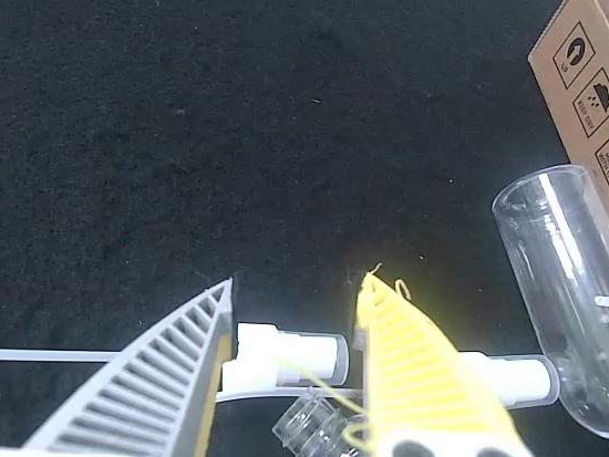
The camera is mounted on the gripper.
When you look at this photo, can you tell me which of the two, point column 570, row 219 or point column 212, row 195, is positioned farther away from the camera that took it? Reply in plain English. Looks like point column 212, row 195.
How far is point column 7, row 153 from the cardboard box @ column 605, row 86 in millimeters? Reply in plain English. Roughly 346 mm.
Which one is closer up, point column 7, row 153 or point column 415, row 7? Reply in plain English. Going with point column 7, row 153.
